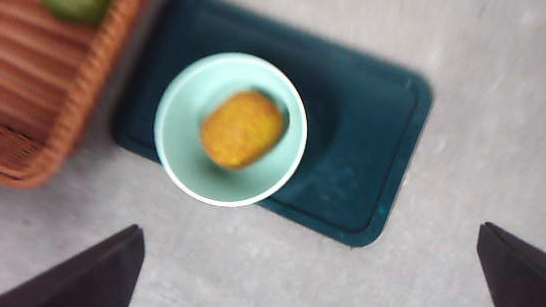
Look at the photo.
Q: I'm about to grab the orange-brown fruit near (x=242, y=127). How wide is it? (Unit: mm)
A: 70 millimeters
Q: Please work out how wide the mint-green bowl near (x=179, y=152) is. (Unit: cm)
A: 12.2 centimeters
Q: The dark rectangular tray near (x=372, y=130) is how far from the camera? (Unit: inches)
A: 16.0 inches
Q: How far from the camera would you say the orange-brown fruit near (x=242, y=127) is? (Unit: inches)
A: 14.6 inches
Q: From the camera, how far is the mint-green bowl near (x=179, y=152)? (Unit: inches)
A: 14.8 inches
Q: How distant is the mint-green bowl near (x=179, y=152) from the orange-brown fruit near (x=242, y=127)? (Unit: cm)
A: 5.7 centimeters
